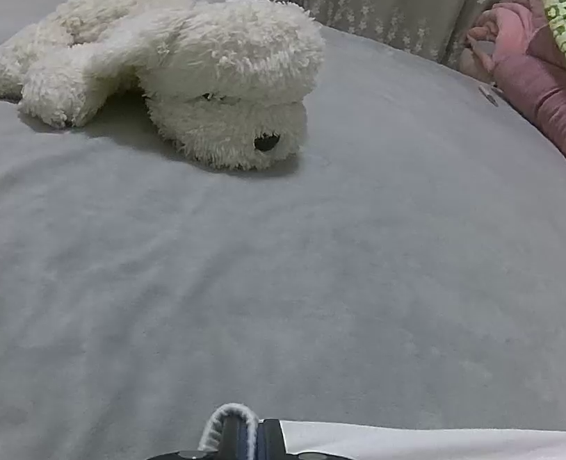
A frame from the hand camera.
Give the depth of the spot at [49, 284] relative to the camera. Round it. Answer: about 20 cm
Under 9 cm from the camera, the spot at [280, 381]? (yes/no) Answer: no
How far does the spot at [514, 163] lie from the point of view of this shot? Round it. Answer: about 64 cm
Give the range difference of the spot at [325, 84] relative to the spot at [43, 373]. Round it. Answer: about 48 cm
